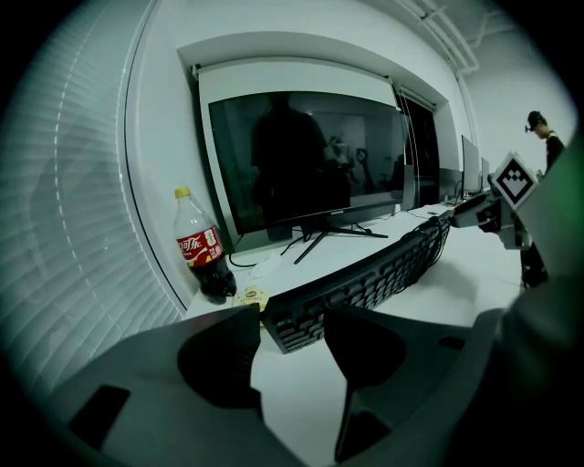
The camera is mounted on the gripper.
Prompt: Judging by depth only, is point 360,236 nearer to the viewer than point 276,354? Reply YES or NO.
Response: NO

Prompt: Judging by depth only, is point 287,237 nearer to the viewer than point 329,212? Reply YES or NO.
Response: NO

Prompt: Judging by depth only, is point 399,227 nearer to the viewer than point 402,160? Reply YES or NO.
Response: NO

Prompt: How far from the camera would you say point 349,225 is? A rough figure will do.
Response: Somewhere near 23 inches.

